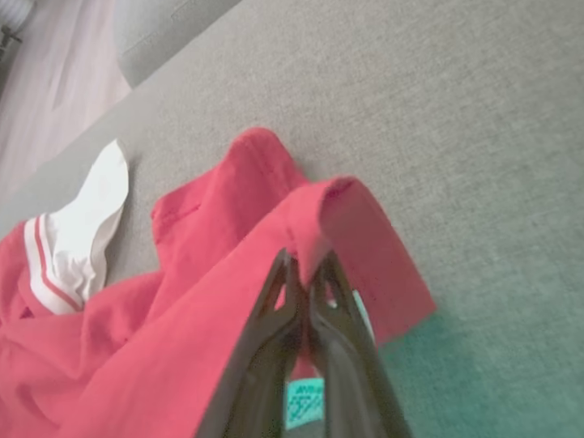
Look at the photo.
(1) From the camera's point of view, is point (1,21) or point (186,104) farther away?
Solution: point (1,21)
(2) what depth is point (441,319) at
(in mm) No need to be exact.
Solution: 143 mm
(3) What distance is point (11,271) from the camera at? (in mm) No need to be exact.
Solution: 308 mm
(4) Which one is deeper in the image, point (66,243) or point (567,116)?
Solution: point (66,243)
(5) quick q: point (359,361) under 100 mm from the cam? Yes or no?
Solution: yes
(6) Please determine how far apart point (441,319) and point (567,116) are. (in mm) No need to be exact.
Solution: 88 mm
